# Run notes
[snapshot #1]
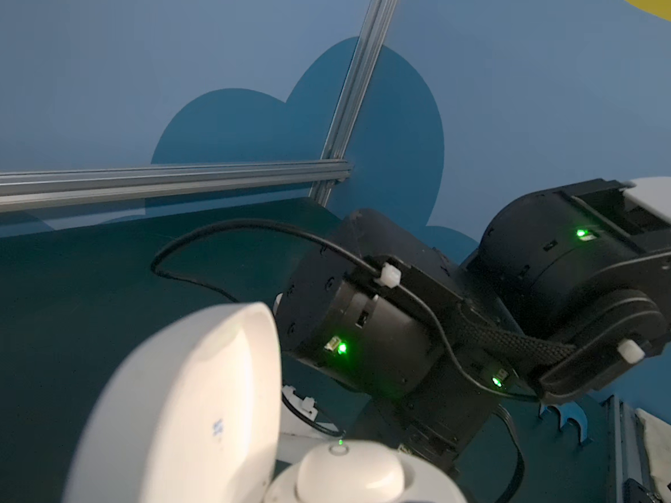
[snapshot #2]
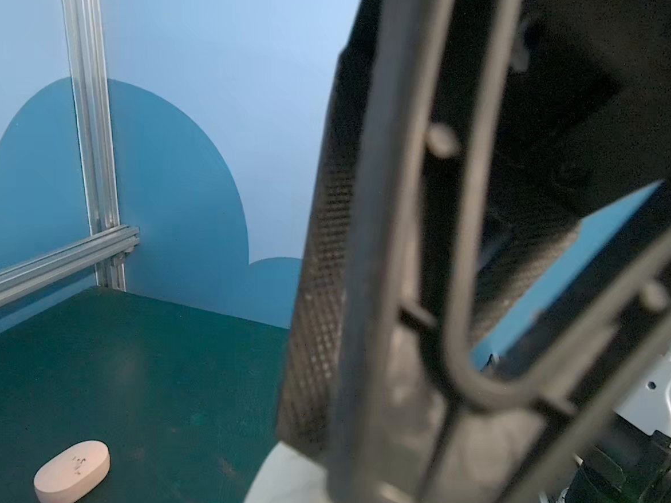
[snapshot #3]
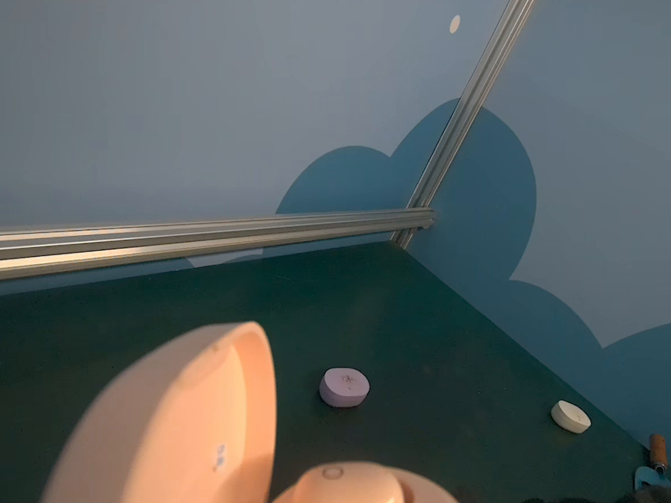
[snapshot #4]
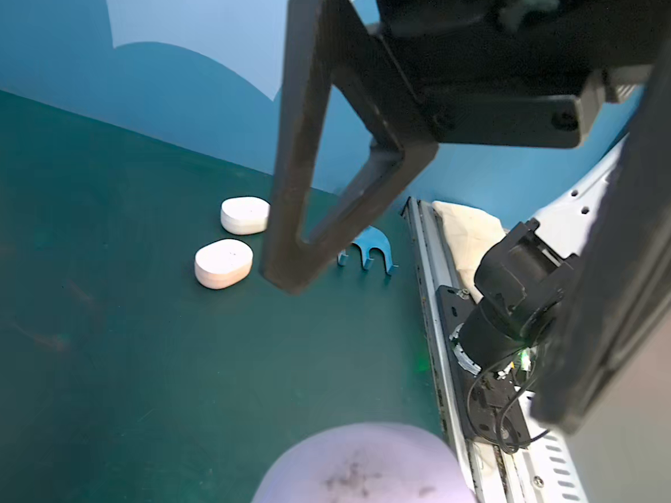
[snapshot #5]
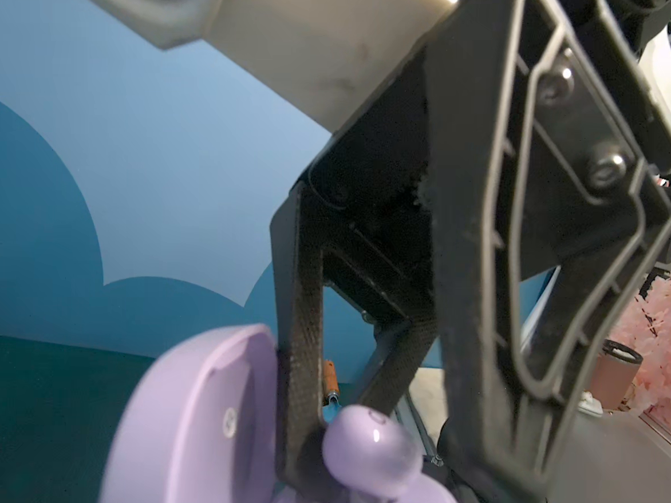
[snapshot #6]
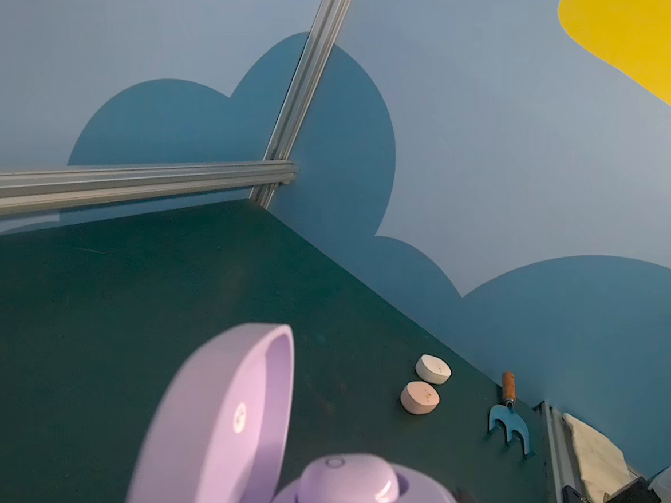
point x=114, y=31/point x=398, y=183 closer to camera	point x=114, y=31
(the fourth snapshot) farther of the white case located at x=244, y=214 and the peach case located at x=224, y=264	white case
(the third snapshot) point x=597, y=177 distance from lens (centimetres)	68.3
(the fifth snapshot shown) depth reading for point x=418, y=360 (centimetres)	12.3
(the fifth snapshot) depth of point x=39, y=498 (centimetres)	35.3
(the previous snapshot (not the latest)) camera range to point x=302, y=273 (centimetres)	10.5
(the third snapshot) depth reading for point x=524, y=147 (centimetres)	75.7
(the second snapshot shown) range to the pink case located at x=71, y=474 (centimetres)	33.6
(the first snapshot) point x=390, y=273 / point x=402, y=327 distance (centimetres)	2.6
